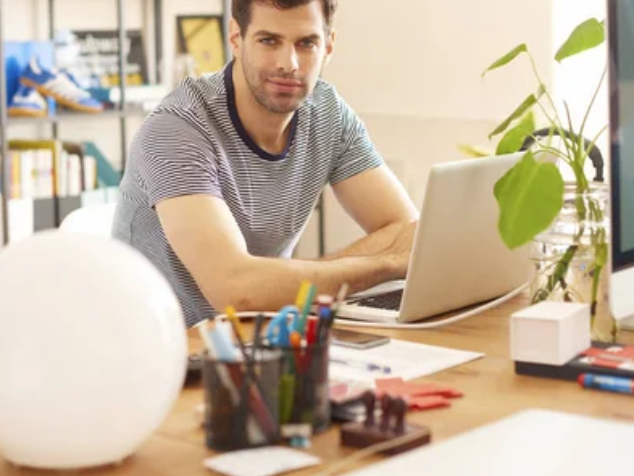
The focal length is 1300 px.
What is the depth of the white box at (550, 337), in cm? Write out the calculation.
Edges: (509, 333), (591, 333)
Real span parallel to the image plane ≈ 10.0 cm
Span in the image = 591 - 509 = 82 px
Depth = focal length * real span / span in the image = 1300 * 10.0 / 82 = 158.5 cm
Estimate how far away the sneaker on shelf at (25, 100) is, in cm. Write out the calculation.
Edges: (7, 105), (48, 105)
Real span parallel to the image plane ≈ 12.9 cm
Span in the image = 48 - 7 = 41 px
Depth = focal length * real span / span in the image = 1300 * 12.9 / 41 = 409.0 cm
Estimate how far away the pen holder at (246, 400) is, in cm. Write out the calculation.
Edges: (258, 350), (258, 446)
Real span parallel to the image plane ≈ 9.4 cm
Span in the image = 446 - 350 = 96 px
Depth = focal length * real span / span in the image = 1300 * 9.4 / 96 = 127.3 cm
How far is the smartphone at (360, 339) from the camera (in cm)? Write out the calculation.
Edges: (331, 333), (389, 342)
Real span parallel to the image plane ≈ 7.9 cm
Span in the image = sqrt((389 - 331)^2 + (342 - 333)^2) = 59 px
Depth = focal length * real span / span in the image = 1300 * 7.9 / 59 = 174.1 cm
